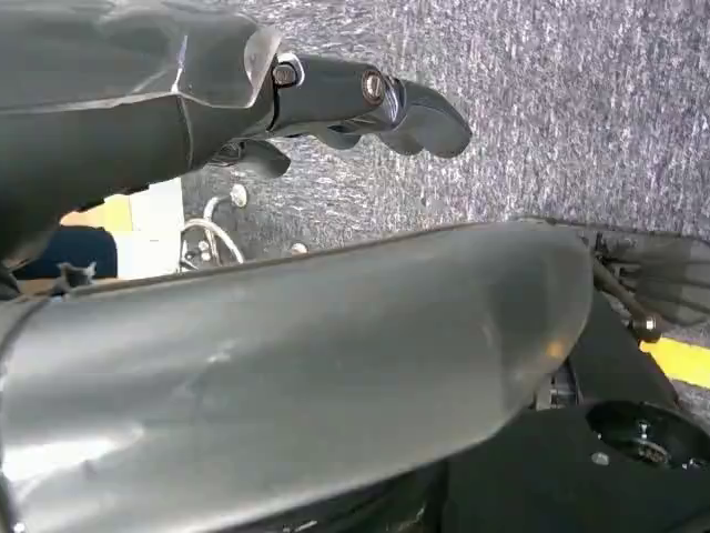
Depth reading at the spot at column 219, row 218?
Around 0.993 m.
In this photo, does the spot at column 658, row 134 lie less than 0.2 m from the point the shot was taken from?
Nope.
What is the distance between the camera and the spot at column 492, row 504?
0.163 m or so.
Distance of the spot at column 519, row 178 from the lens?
0.575 m from the camera.
